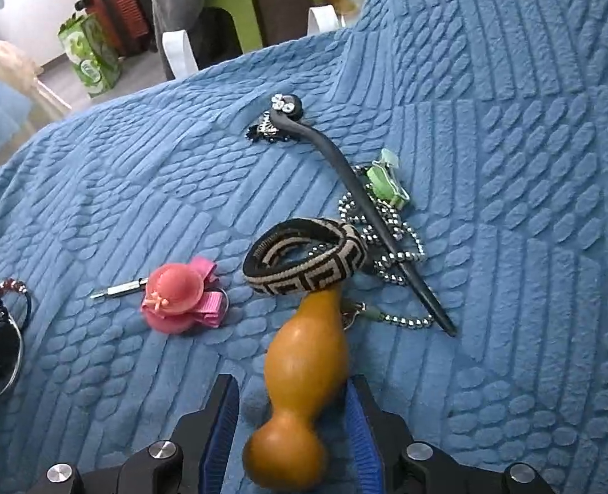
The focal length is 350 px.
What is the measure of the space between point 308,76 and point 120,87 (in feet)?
4.385

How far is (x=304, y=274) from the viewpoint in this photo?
127 mm

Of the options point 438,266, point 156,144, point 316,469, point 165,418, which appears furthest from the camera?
point 156,144

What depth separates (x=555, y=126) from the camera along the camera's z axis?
102mm

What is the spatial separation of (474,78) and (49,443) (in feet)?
0.879

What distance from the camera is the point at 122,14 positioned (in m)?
1.162

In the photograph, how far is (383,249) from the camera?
0.153 meters

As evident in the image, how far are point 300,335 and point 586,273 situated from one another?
0.104 m

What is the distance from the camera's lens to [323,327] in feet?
0.384

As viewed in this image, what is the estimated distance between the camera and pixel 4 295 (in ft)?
0.540

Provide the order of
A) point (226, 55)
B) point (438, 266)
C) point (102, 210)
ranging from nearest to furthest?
1. point (438, 266)
2. point (102, 210)
3. point (226, 55)

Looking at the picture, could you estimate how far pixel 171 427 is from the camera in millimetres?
120

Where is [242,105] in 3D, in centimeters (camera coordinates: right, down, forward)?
(-4.1, -10.0, 22.9)

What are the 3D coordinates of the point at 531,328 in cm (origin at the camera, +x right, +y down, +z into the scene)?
(8.9, 2.8, 11.2)

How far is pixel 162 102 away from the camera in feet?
0.830

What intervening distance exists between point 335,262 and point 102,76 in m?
1.495

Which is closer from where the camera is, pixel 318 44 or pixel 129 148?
pixel 129 148

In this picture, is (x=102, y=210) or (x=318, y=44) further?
(x=318, y=44)

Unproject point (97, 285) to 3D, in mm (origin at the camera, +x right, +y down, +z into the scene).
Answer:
(-110, 18, 163)

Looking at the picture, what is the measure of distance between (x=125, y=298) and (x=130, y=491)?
11.8cm

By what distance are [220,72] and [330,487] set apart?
0.292 metres

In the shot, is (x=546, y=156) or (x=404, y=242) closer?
(x=546, y=156)

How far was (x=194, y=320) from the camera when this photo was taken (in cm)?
13.9
